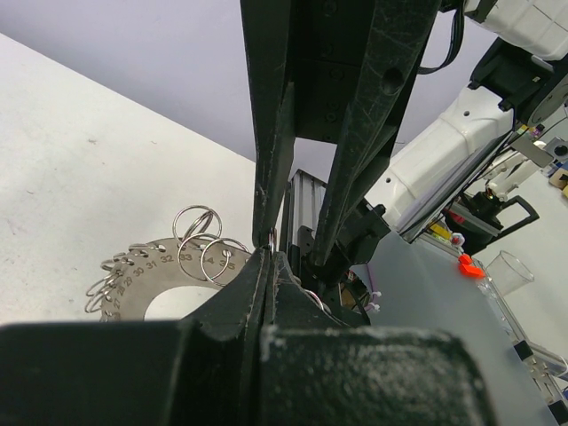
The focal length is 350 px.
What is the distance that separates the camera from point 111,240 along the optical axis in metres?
0.399

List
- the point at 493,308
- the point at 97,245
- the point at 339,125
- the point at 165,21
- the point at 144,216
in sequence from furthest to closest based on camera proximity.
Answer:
the point at 493,308 > the point at 165,21 > the point at 144,216 > the point at 97,245 > the point at 339,125

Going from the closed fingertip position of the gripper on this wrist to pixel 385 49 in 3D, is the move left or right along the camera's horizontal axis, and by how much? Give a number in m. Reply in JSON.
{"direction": "right", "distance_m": 0.043}

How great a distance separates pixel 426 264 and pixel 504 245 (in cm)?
123.3

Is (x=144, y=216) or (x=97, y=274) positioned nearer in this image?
(x=97, y=274)

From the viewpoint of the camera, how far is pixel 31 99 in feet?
1.675

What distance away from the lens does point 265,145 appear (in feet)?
0.483

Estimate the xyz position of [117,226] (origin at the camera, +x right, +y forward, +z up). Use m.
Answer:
(-0.198, 0.418, -0.012)

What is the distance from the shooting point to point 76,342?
0.033 meters

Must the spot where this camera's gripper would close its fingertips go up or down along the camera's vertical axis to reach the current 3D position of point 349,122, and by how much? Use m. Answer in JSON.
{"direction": "up", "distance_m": 0.055}

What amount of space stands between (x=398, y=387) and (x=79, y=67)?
2.684ft

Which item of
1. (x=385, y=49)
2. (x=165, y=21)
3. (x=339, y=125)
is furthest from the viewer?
(x=165, y=21)

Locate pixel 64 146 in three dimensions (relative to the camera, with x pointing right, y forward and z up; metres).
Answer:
(-0.298, 0.472, 0.096)

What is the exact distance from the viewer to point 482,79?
0.414 meters

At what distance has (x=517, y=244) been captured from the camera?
1.691 metres

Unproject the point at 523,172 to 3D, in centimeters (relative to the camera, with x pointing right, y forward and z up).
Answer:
(87.2, 124.9, 16.1)

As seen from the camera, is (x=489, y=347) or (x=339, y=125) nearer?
(x=339, y=125)

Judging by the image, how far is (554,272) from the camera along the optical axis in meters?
1.617

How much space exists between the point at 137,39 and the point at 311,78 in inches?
24.28

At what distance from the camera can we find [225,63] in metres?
0.659

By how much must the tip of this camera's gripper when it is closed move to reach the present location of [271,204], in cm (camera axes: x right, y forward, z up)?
(0.0, 0.3, 2.2)

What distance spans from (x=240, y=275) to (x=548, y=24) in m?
0.381

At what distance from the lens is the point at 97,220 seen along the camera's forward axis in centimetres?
40.9

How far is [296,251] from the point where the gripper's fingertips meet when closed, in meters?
0.411

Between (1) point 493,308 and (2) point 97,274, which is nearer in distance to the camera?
(2) point 97,274

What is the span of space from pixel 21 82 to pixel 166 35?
25.1cm

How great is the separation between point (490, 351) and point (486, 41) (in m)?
0.565
